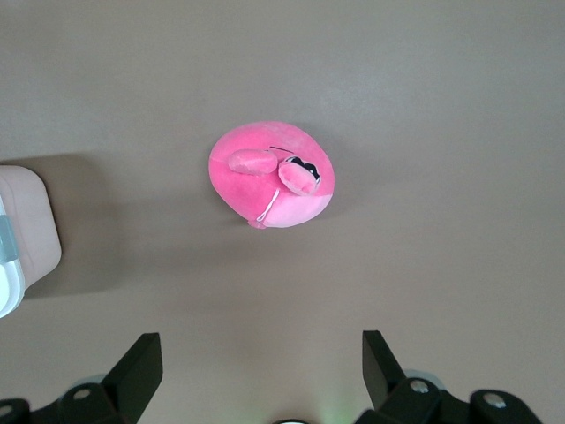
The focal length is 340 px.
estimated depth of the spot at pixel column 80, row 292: 64 centimetres
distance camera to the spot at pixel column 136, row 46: 54 centimetres
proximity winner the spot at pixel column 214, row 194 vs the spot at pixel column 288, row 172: the spot at pixel column 288, row 172
